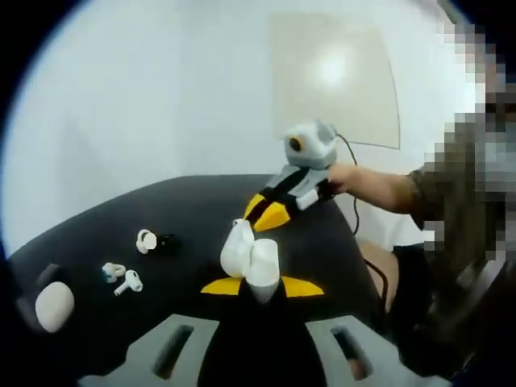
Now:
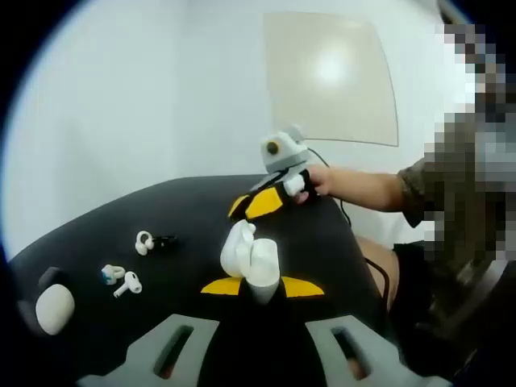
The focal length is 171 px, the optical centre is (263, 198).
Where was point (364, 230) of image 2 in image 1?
[365, 232]
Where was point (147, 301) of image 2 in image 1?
[148, 300]
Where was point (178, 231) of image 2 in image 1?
[179, 230]
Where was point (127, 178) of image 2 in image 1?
[128, 176]
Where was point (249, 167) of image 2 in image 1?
[250, 167]
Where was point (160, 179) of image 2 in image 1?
[161, 178]
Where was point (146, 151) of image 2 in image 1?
[147, 150]
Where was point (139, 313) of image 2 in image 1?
[139, 311]
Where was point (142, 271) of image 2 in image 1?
[142, 269]
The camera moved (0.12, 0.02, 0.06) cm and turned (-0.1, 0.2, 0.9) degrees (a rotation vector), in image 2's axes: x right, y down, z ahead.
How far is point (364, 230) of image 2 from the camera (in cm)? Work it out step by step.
Match in image 1: (365, 232)
Lens distortion: too large to triangulate
Depth ≈ 69.1 cm
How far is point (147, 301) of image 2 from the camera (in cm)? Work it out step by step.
Match in image 1: (148, 300)
Lens distortion: too large to triangulate
Depth ≈ 9.6 cm
